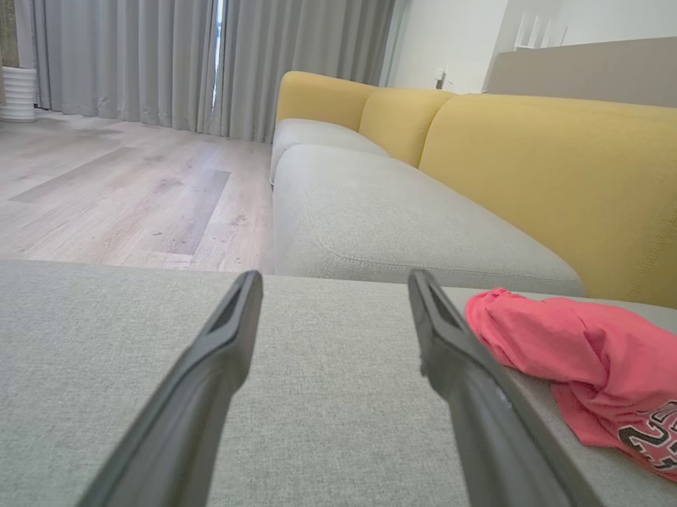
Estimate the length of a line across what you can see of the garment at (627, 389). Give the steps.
Real span: about 8.9 cm
Opposite edges: (598, 445), (661, 329)
Span in pixels = sqrt((661 - 598)^2 + (445 - 329)^2) = 132 px
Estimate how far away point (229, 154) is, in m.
2.683
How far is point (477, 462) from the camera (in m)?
0.063
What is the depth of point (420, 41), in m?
2.537
